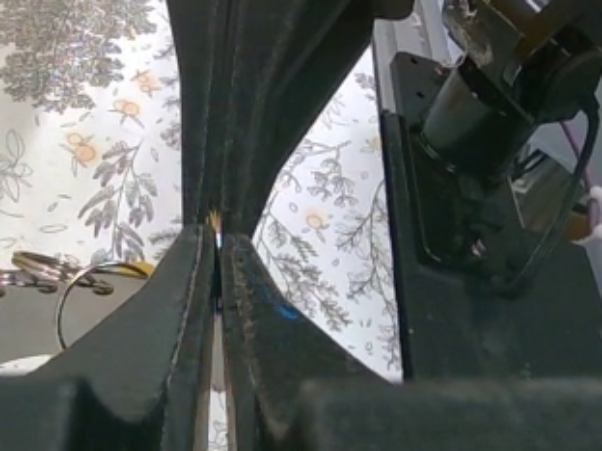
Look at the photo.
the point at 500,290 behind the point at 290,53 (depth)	27.8 centimeters
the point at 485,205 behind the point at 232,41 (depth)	32.3 centimeters
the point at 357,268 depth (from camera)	41.0 centimeters
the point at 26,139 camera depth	38.3 centimeters
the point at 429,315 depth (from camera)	40.8 centimeters
